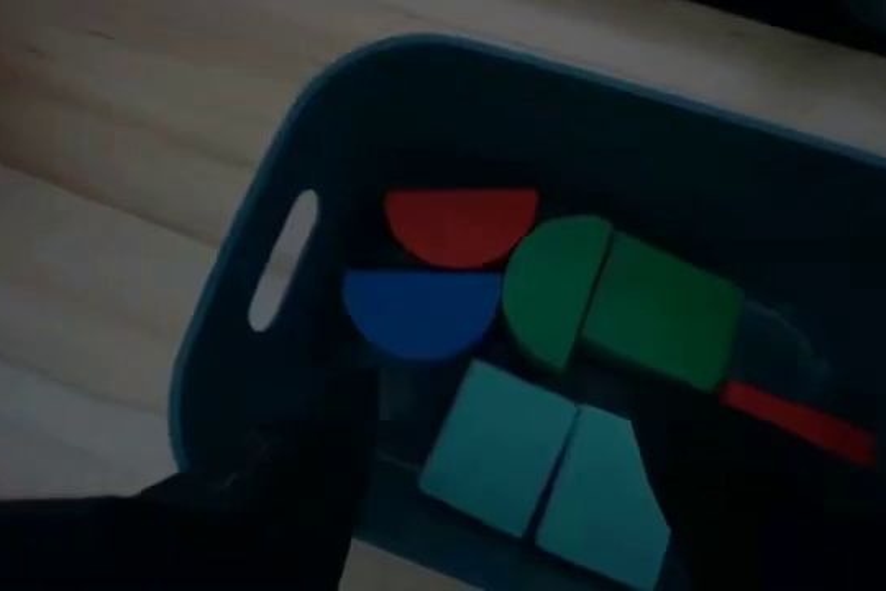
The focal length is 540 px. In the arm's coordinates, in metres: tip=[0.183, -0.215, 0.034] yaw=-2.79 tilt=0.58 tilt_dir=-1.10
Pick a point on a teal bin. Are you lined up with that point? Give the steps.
Teal bin: at (837, 230)
Going straight down, the gripper lands at: (512, 395)
Offset right in the image ≈ 0.073 m
Offset up in the image ≈ 0.036 m
Image right, in the arm's axes = (cos(yaw), sin(yaw)) = (cos(-2.79), sin(-2.79)) = (-0.939, -0.344)
Image up, in the arm's axes = (-sin(yaw), cos(yaw)) = (0.344, -0.939)
Move = offset right × image right + offset up × image up = 0.073 × (-0.939, -0.344) + 0.036 × (0.344, -0.939) = (-0.056, -0.059) m
Goal = tip + move = (0.183, -0.215) + (-0.056, -0.059) = (0.127, -0.274) m
Distance to move = √((-0.056)² + (-0.059)²) = 0.081 m
Lined up (within 0.02 m)? 0.081 ≥ 0.02, so no
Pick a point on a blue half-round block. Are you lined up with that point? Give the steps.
Blue half-round block: at (420, 312)
Going straight down, the gripper lands at: (512, 395)
Offset right in the image ≈ -0.022 m
Offset up in the image ≈ 0.019 m
Image right, in the arm's axes = (cos(yaw), sin(yaw)) = (cos(-2.79), sin(-2.79)) = (-0.939, -0.344)
Image up, in the arm's axes = (-sin(yaw), cos(yaw)) = (0.344, -0.939)
Move = offset right × image right + offset up × image up = -0.022 × (-0.939, -0.344) + 0.019 × (0.344, -0.939) = (0.027, -0.010) m
Goal = tip + move = (0.183, -0.215) + (0.027, -0.010) = (0.210, -0.225) m
Distance to move = √(0.027² + (-0.010)²) = 0.029 m
Lined up (within 0.02 m)? 0.029 ≥ 0.02, so no
